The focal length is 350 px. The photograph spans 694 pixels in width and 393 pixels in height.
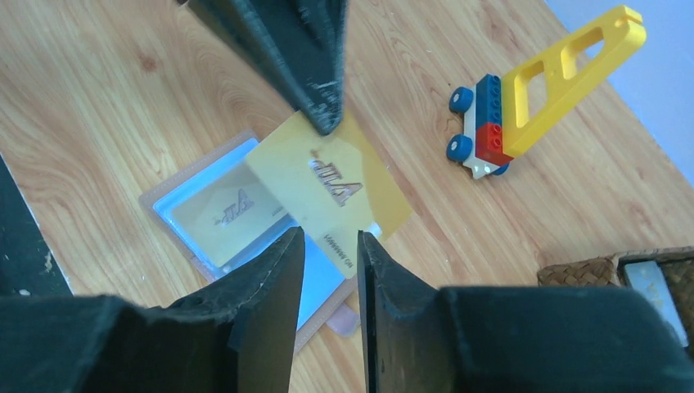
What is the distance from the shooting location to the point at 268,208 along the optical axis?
0.28m

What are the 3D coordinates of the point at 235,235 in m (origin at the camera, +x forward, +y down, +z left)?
(0.259, 0.030, 0.080)

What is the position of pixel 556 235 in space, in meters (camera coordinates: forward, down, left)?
(0.384, 0.045, -0.234)

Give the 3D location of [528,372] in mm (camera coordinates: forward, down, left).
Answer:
(29, 15, -16)

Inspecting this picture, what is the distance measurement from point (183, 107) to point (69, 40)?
0.331 ft

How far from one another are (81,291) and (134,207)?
0.205 ft

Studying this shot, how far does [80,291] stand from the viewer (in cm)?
22.8

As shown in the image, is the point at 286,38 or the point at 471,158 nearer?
the point at 286,38

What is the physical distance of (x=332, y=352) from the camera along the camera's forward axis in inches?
10.30

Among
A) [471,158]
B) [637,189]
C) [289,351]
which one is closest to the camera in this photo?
[289,351]

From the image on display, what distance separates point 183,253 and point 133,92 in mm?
139

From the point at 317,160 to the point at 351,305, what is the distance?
15.6cm

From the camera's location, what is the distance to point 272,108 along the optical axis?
12.53 inches

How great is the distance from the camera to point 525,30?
50.9cm

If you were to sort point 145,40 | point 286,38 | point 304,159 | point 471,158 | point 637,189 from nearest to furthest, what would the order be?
point 286,38 < point 304,159 < point 145,40 < point 471,158 < point 637,189

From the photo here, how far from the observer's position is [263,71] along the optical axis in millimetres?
148

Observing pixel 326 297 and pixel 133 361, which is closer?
pixel 133 361

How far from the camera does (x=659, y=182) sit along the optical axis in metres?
0.49

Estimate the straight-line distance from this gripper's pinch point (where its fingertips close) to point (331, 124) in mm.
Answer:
50

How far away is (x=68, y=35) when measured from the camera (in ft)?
0.91

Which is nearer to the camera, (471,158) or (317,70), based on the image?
(317,70)

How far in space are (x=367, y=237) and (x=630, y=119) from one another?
1.918ft

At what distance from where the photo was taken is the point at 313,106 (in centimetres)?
15.1

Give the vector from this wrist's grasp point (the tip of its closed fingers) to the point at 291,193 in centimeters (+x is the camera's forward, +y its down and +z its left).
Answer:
(1.1, -1.8, 1.8)

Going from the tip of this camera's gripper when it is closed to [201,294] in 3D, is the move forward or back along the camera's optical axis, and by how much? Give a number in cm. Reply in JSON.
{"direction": "back", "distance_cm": 6.7}

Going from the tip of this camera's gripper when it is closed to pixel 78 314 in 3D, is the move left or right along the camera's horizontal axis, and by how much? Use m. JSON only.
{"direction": "left", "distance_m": 0.019}

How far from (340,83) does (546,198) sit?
1.116 feet
